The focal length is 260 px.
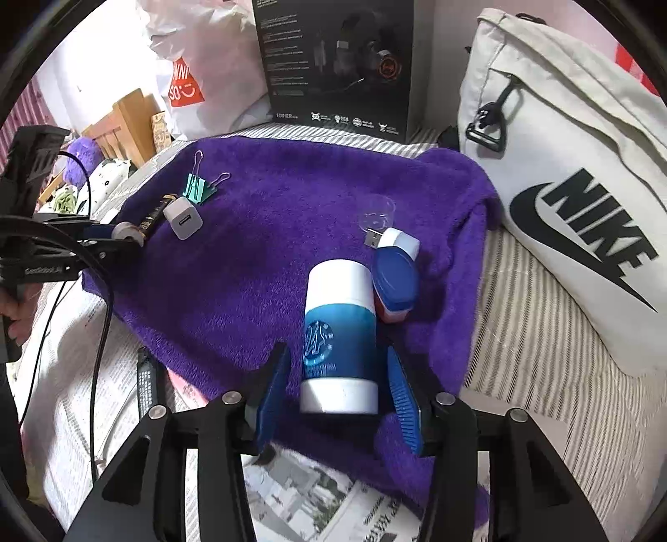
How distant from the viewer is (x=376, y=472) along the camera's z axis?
0.260 feet

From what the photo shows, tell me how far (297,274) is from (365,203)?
84 millimetres

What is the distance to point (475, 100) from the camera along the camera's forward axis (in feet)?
0.480

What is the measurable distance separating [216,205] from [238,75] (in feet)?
0.721

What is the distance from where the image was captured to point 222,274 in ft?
0.576

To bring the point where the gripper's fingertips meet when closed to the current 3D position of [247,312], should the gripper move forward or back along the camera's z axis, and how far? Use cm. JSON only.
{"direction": "forward", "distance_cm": 2.8}

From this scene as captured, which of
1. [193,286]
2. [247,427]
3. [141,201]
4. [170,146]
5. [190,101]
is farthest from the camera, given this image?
[170,146]

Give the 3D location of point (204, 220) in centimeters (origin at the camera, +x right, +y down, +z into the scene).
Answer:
(-12.6, -5.9, 21.1)

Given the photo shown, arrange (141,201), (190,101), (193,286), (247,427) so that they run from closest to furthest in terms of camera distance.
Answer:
(247,427) → (193,286) → (141,201) → (190,101)

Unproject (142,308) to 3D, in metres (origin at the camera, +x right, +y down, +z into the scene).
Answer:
(-0.158, 0.020, 0.162)

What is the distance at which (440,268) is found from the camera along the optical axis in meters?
0.162

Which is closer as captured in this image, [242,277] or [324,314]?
[324,314]

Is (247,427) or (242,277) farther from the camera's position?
(242,277)

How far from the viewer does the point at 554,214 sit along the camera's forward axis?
0.128 metres

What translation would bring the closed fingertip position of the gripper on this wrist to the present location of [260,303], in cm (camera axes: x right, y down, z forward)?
(-5.2, -2.3, 3.1)

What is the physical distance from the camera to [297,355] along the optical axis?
14.0cm

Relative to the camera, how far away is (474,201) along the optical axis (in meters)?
0.155

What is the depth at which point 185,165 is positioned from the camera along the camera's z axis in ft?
0.816

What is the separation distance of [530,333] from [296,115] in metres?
0.378

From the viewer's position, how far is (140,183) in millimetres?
298

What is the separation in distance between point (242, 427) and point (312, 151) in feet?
0.723

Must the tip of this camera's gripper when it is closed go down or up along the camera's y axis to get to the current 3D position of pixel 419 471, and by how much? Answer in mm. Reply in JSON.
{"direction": "down", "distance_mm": 34}

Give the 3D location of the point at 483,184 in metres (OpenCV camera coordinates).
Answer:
(0.105, -0.072, 0.155)

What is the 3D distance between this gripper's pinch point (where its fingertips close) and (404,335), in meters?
0.039

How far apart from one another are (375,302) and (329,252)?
60 millimetres

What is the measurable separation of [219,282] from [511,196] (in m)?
0.228

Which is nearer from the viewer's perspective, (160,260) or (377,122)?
(160,260)
